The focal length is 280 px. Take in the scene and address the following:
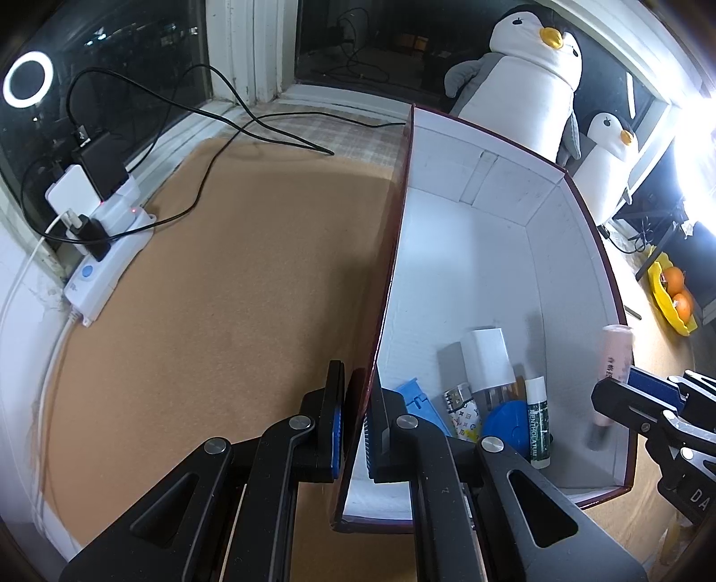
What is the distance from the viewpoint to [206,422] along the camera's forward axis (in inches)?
6.35

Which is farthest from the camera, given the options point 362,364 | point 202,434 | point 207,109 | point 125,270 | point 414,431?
point 207,109

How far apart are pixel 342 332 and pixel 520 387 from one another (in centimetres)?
15.4

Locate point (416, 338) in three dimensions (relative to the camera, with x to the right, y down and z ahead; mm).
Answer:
(50, 31, 211)

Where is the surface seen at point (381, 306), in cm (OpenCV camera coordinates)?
(1.1, 0.3, 10.7)

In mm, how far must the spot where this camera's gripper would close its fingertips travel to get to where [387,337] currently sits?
82

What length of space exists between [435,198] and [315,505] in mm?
320

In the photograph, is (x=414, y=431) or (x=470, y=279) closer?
(x=414, y=431)

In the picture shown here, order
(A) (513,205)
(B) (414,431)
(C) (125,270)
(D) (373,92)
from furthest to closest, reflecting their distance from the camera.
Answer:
1. (D) (373,92)
2. (A) (513,205)
3. (C) (125,270)
4. (B) (414,431)

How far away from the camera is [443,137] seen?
0.769 feet

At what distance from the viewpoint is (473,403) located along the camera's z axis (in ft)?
0.587

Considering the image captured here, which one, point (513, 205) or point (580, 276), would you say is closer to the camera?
point (580, 276)

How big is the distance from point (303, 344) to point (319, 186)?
17.7cm

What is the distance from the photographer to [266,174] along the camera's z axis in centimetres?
28.4

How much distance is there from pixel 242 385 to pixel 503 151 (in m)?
0.320

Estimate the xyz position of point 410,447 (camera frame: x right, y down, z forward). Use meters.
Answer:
(0.017, 0.043, 0.071)

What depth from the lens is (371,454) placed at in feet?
0.235

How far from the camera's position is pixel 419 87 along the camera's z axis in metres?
0.377

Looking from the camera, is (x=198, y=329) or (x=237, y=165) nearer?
(x=198, y=329)

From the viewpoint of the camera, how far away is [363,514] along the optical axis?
0.448 feet

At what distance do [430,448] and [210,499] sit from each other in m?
0.060

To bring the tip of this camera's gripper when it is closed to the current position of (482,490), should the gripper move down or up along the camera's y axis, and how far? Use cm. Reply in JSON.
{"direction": "down", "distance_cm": 1.8}

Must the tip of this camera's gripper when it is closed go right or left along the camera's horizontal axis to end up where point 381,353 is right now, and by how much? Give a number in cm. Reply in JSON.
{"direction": "right", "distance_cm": 2.1}

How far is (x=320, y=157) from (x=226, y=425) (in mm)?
304

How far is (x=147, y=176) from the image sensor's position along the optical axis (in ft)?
0.833

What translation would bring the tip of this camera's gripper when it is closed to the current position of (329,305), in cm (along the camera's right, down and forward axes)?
(-1.8, -2.9, 8.6)

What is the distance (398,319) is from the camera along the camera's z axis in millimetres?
216
